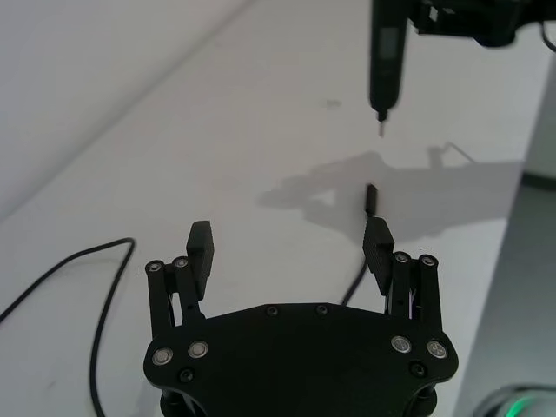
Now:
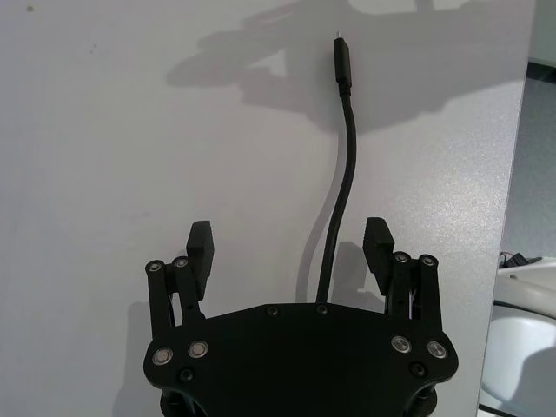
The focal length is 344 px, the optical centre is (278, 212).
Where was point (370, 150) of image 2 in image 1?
hidden
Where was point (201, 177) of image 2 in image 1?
[267, 266]
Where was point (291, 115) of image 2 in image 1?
[332, 231]
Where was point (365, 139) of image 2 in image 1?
hidden
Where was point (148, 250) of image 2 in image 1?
[226, 308]
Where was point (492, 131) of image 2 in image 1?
[478, 253]
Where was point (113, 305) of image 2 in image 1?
hidden
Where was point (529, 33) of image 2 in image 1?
[515, 185]
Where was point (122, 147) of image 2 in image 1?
[223, 242]
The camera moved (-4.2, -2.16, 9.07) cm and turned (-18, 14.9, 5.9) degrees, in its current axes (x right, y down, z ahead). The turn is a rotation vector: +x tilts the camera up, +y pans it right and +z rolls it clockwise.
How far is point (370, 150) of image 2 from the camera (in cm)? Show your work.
Same point in image 1: hidden, so can't triangulate
Estimated depth ≈ 19.2 cm
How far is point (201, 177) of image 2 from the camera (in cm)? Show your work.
Same point in image 1: (267, 266)
Lens distortion: small
With the camera's turn undone = (267, 266) rotated by (18, -14.9, -5.9) degrees = (174, 162)
Shift in x = 174 − 201 = -27 px
Pixels from centre = 174 − 278 = -104 px
Depth = (focal length × move right − pixels from centre × move ahead) / shift = (344 × (-4.2) − (-104) × 9.07) / (-27) = (-1444.8 − (-943.28)) / (-27) = -501.52 / (-27) = 18.6 cm
